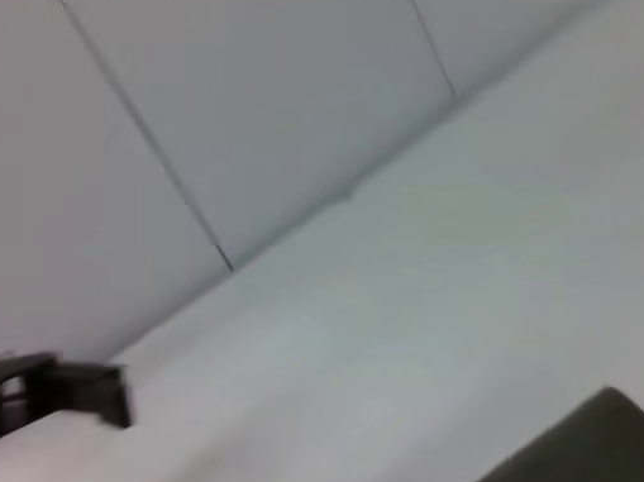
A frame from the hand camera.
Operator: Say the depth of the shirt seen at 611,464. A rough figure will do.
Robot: 0.38 m
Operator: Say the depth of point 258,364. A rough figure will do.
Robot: 0.66 m
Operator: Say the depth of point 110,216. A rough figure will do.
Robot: 0.84 m
